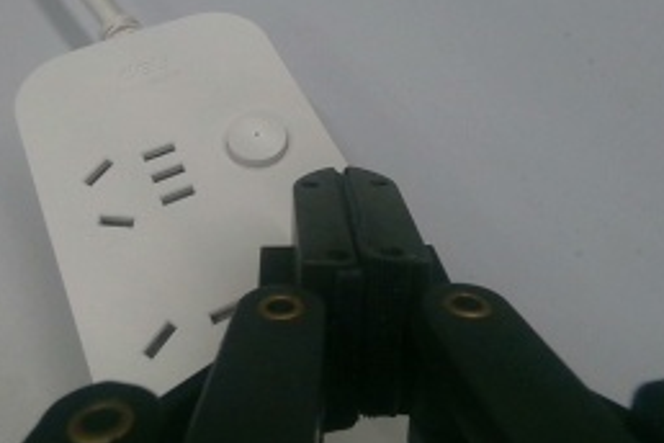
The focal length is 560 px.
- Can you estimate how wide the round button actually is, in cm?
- Approx. 1.4 centimeters
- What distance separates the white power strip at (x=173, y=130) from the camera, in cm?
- Approx. 13.4 centimeters
